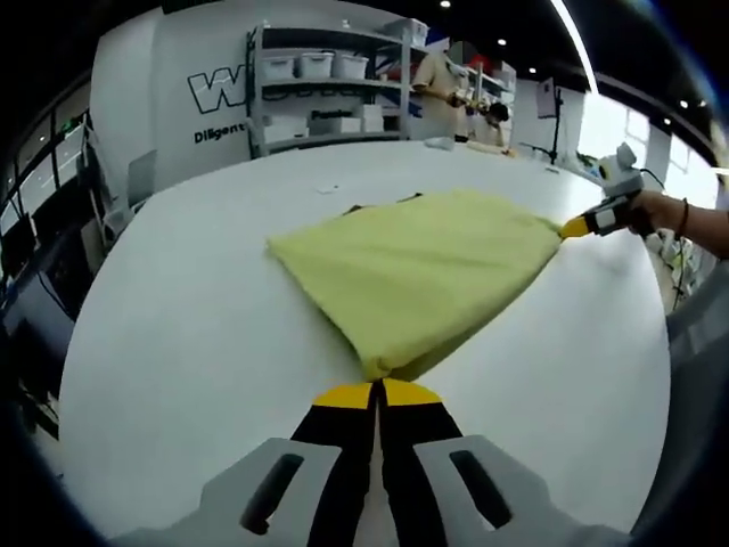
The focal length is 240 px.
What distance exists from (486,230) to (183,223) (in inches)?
18.70

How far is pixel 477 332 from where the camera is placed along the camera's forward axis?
159 millimetres

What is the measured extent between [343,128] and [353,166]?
6.162 ft

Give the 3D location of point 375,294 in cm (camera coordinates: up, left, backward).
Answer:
(-1.5, -0.4, -16.8)

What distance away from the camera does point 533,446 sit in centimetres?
8.8

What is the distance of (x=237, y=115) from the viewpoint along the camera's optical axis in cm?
173.8

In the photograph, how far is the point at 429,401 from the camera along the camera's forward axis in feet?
0.277

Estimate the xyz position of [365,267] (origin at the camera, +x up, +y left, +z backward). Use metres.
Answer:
(0.005, 0.004, -0.193)

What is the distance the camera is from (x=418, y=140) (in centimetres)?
123.2

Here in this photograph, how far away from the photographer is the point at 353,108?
7.204ft

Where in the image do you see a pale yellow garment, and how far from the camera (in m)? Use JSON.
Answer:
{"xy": [423, 267], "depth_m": 0.197}

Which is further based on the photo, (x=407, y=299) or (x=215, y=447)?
(x=407, y=299)

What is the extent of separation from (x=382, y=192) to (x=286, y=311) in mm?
294

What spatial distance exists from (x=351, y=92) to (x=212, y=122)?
163.5cm

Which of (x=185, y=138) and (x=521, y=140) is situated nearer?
(x=185, y=138)

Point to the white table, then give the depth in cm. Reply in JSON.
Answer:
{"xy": [194, 343], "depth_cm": 14.6}

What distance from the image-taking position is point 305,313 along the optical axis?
177mm

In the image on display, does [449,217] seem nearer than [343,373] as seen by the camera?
No

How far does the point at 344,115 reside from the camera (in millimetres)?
2432
